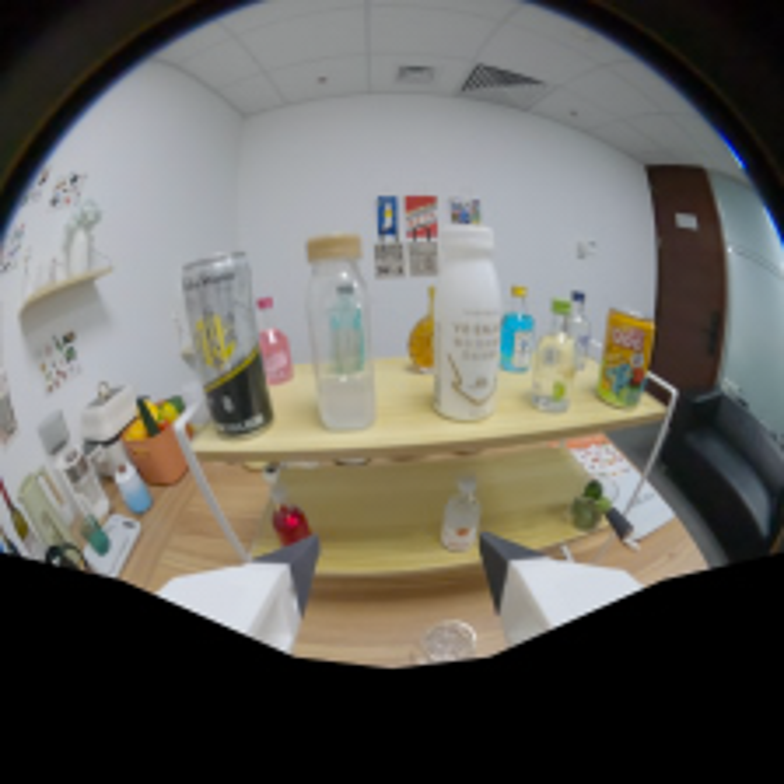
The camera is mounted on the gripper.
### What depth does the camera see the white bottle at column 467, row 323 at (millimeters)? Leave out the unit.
207

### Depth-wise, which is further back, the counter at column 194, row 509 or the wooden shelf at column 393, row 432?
counter

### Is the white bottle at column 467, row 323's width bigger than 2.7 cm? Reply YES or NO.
YES.

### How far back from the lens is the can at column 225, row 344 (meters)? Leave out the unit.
0.194

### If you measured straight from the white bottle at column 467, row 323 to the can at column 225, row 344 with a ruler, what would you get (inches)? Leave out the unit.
6.8

